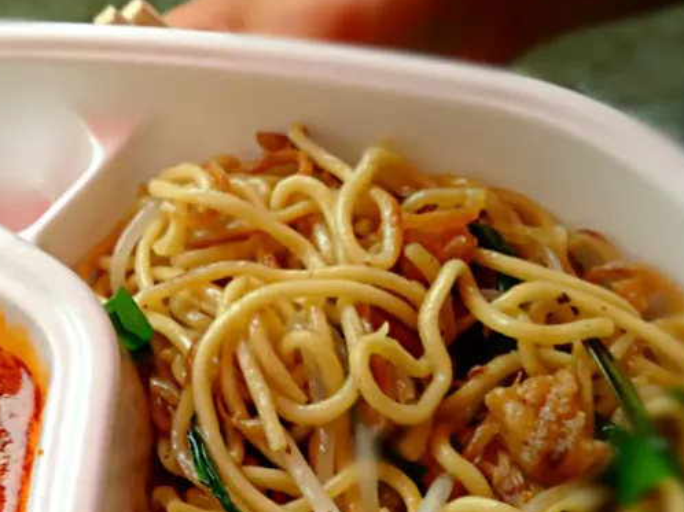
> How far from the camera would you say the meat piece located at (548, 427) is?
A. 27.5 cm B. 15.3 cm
A. 27.5 cm
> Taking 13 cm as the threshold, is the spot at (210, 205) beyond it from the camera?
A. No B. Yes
B. Yes
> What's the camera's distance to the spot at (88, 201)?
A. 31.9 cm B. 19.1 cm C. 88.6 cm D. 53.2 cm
A. 31.9 cm
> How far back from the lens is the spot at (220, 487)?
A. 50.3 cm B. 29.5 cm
B. 29.5 cm
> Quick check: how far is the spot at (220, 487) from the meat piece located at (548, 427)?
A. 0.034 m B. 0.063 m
B. 0.063 m
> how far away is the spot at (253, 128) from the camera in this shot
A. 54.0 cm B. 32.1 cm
B. 32.1 cm
